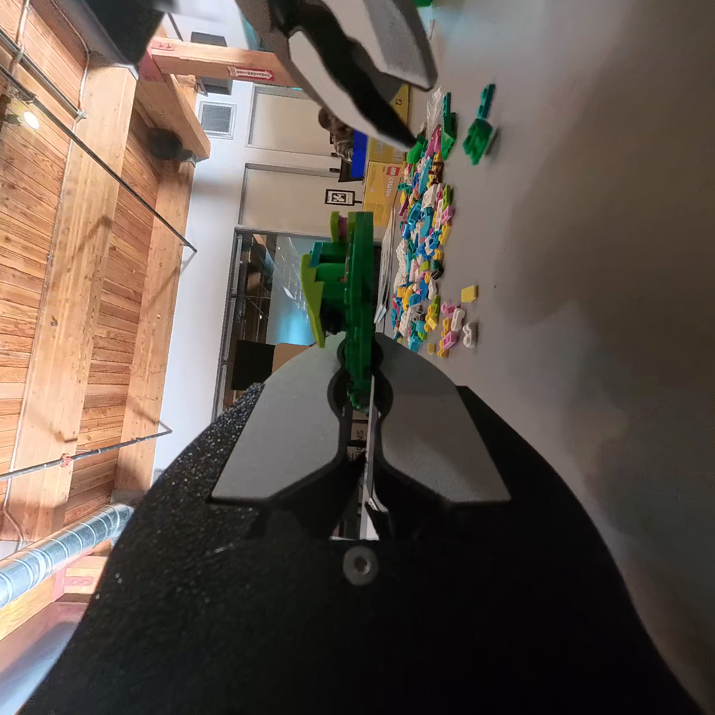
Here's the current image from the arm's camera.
**Question:** please estimate depth for the green plate seen at [360, 294]
Give it in inches. A rough figure will do. Number only.
**Answer:** 3

**Question:** distance camera the spot at pixel [220, 40]
Give it in inches. A rough figure will do. Number only.
**Answer:** 154

**Question:** Which one is closer to the lens, the spot at pixel [124, 387] or the spot at pixel [41, 401], in this image?
**Answer:** spot at pixel [41, 401]

**Question:** Between the spot at pixel [377, 485] and the spot at pixel [3, 228], which is further from where the shot was taken?
**Answer:** spot at pixel [3, 228]

**Question:** How far away does the spot at pixel [561, 527] sit from the point where this was shot? Give it in inches. A rough figure will do. Number only.
**Answer:** 2

**Question:** Roughly how far is the spot at pixel [41, 401] from the spot at pixel [514, 501] in the actual scene? Give it in inches. A rough figure will do. Number only.
**Answer:** 145

**Question:** Check: the spot at pixel [514, 501] nearer than 4 inches to camera? Answer yes or no.
**Answer:** yes

**Question:** How far are the green plate seen at [360, 294] and the spot at pixel [220, 40] from each other? Give it in inches. A rough figure will do. Number only.
**Answer:** 232

